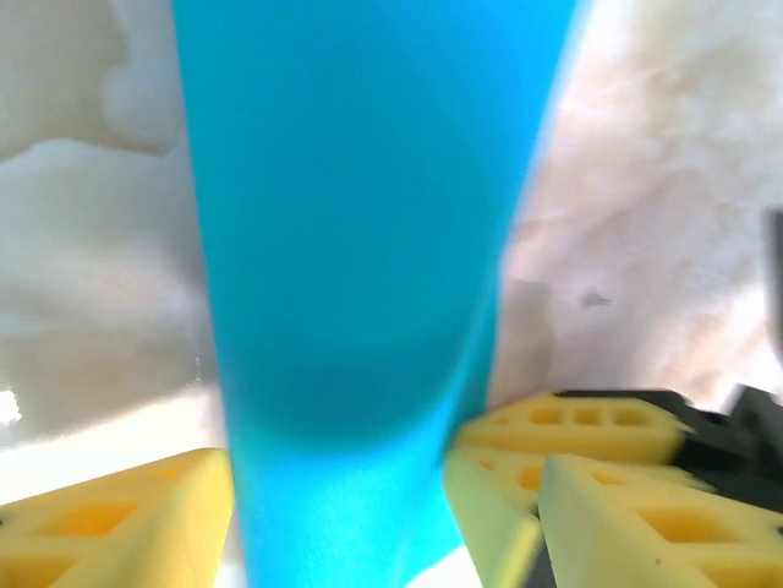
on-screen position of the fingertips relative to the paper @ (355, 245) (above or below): below
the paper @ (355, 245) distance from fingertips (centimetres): 4.9
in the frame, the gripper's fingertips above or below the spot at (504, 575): above
